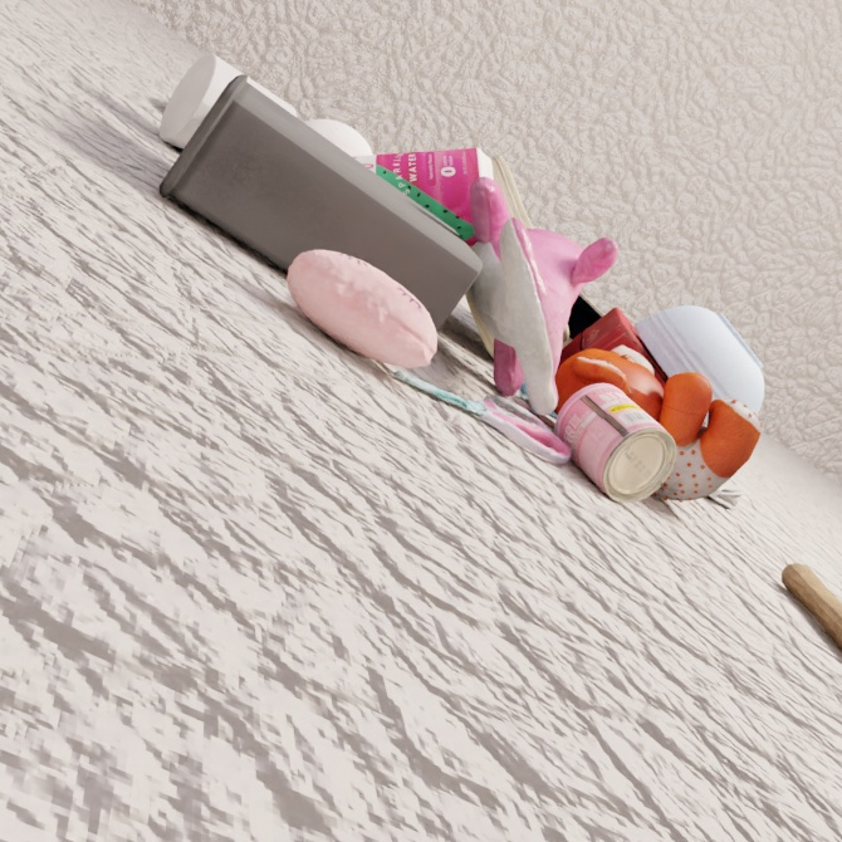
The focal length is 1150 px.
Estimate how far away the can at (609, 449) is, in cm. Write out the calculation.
Edge pixels: (569, 396), (660, 487)
Actual span across the line of sight ≈ 9.9 cm
Span in pixels = sqrt((660 - 569)^2 + (487 - 396)^2) = 129 px
Depth = focal length * actual span / span in pixels = 1150 * 9.9 / 129 = 88.3 cm
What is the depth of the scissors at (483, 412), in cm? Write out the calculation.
Edge pixels: (396, 369), (569, 461)
Actual span across the line of sight ≈ 14.0 cm
Span in pixels = sqrt((569 - 396)^2 + (461 - 369)^2) = 196 px
Depth = focal length * actual span / span in pixels = 1150 * 14.0 / 196 = 82.1 cm
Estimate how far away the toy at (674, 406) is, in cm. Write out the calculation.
Edge pixels: (578, 352), (723, 485)
Actual span across the line of sight ≈ 16.9 cm
Span in pixels = sqrt((723 - 578)^2 + (485 - 352)^2) = 197 px
Depth = focal length * actual span / span in pixels = 1150 * 16.9 / 197 = 98.7 cm
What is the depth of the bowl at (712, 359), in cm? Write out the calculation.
Edge pixels: (635, 324), (764, 383)
Actual span across the line of sight ≈ 13.6 cm
Span in pixels = sqrt((764 - 635)^2 + (383 - 324)^2) = 142 px
Depth = focal length * actual span / span in pixels = 1150 * 13.6 / 142 = 110.1 cm
